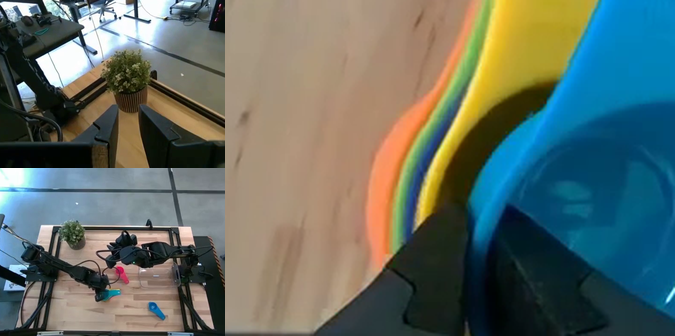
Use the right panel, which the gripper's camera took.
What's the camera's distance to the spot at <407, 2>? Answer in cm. Approx. 17.4cm
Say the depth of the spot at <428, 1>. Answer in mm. Approx. 176mm
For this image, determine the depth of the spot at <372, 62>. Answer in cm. Approx. 17.1cm
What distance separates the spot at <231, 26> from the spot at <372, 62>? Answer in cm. Approx. 4.3cm
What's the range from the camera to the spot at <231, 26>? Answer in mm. Approx. 159mm
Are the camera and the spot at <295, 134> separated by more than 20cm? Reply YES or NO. NO
